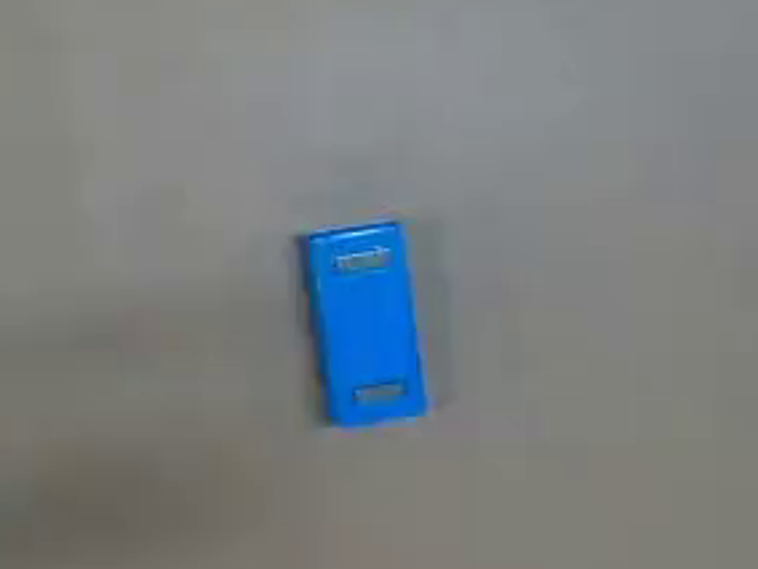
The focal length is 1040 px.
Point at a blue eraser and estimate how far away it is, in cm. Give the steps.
Position in the image: (356, 263)
Edges: (352, 228), (377, 419)
Apparent size = √((377 − 352)² + (419 − 228)²) = 193 px
Real size ≈ 10.6 cm
Distance from the camera = focal length × real size / apparent size = 1040 × 10.6 / 193 = 57.1 cm
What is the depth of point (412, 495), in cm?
60.5
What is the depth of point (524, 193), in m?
0.588
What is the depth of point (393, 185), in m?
0.584
